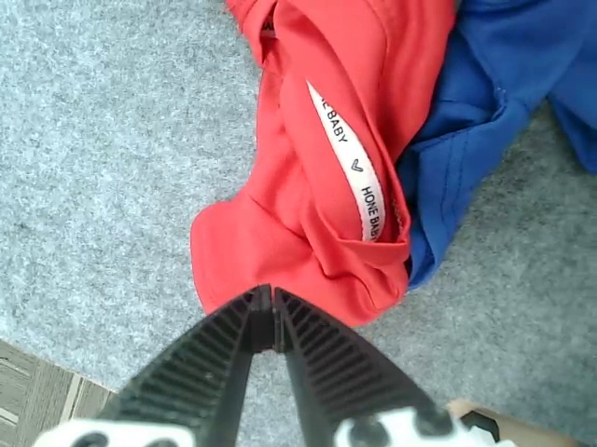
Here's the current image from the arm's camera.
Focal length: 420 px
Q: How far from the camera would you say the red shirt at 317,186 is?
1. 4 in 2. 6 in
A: 2. 6 in
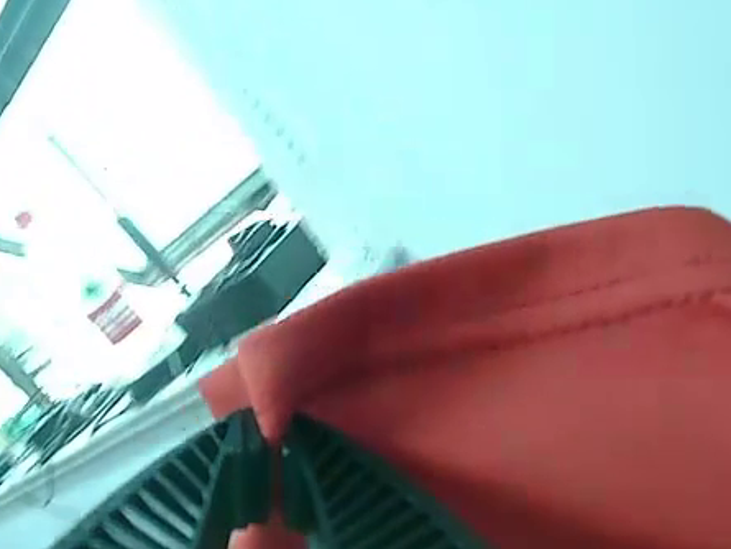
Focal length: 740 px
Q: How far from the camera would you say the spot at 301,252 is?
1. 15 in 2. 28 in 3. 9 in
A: 2. 28 in
